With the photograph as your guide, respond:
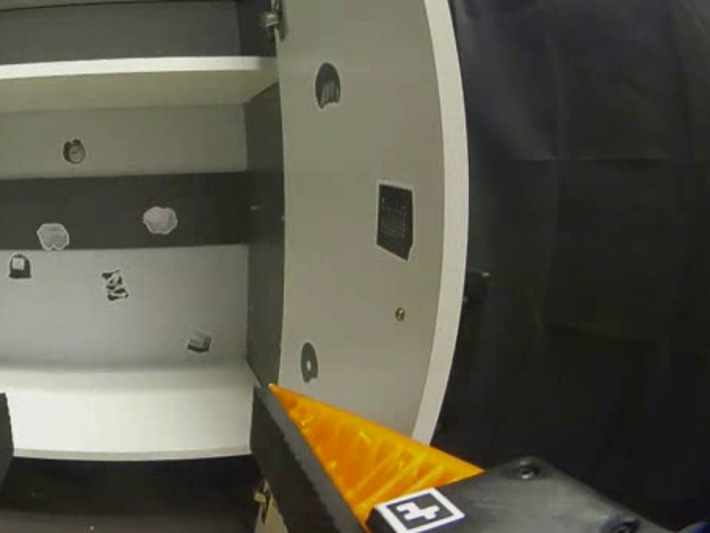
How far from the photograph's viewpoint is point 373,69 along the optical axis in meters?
0.272

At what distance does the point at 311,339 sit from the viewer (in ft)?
1.365

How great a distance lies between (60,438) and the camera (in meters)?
0.460

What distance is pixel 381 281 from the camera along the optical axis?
11.63 inches

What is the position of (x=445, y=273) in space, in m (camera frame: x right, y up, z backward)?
(0.044, -0.005, -0.238)

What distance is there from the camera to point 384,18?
0.807 feet

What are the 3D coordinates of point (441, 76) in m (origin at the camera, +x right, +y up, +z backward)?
(0.046, 0.093, -0.217)

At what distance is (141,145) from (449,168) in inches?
20.83

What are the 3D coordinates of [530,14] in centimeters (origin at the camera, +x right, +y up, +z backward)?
(43.4, 53.5, -91.1)

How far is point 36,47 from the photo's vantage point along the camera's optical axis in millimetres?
510

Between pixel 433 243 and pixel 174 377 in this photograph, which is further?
pixel 174 377

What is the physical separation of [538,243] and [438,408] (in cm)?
82.0

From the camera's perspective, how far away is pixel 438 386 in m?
0.255

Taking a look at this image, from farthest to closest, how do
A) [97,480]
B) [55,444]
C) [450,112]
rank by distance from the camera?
1. [97,480]
2. [55,444]
3. [450,112]

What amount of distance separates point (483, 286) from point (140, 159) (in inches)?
30.89

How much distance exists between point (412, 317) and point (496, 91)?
924mm

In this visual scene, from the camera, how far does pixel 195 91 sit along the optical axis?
0.519 m

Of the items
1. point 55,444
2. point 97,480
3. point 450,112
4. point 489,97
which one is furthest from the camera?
point 489,97

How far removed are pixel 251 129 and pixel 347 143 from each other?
1.134ft

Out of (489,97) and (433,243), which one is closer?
(433,243)

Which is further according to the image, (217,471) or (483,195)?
(483,195)

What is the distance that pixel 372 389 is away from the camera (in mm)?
308

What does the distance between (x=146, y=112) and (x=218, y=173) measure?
0.464 ft
